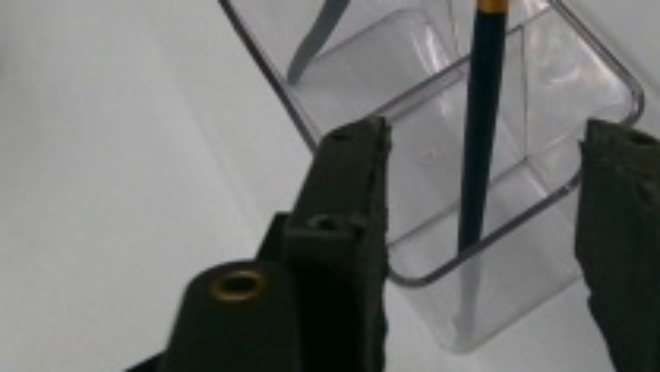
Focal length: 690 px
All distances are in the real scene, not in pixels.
A straight line from the spot at (33, 297) to the spot at (80, 291) would be 19 mm long.
Comparing the spot at (386, 67) with the spot at (598, 238), the object at greater depth is the spot at (386, 67).
Measured from the camera, the spot at (86, 52) sits behind the spot at (33, 297) by 41 mm.
Measured from the camera, the farther of the spot at (311, 7) and the spot at (390, 367) is the spot at (390, 367).
